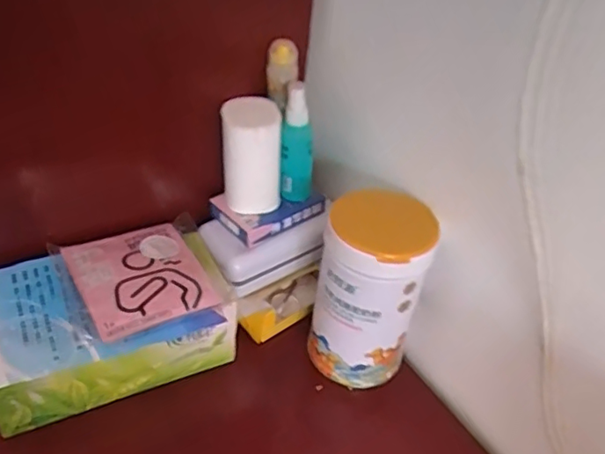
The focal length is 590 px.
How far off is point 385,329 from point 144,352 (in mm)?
233

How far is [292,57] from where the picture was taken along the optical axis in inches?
23.94

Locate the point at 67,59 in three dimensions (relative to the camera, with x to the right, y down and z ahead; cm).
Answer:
(-21.0, -15.0, 52.4)

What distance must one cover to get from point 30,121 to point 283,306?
14.85 inches

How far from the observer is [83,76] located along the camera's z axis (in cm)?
57.1

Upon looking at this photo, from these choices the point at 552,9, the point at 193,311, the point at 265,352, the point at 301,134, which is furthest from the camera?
the point at 265,352

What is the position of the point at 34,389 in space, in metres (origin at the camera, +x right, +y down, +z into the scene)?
(-0.236, 0.143, 0.517)

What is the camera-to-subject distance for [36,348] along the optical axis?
505mm

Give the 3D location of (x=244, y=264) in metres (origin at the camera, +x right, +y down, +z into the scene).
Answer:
(-0.063, 0.040, 0.628)

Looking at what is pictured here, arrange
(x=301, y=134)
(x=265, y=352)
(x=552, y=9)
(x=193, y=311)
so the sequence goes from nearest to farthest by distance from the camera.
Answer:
(x=552, y=9), (x=193, y=311), (x=301, y=134), (x=265, y=352)

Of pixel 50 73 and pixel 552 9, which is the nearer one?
pixel 552 9

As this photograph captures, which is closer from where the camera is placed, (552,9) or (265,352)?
(552,9)

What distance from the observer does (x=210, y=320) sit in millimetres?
553

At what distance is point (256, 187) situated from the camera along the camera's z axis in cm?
62.9

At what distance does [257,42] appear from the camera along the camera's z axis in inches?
24.68

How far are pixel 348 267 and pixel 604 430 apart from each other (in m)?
0.264

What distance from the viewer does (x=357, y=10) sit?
2.011ft

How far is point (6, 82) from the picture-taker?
632 mm

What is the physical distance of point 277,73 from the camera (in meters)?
0.613

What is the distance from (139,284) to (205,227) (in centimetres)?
12.0

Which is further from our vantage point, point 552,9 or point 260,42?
point 260,42

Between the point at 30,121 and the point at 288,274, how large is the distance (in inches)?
14.26
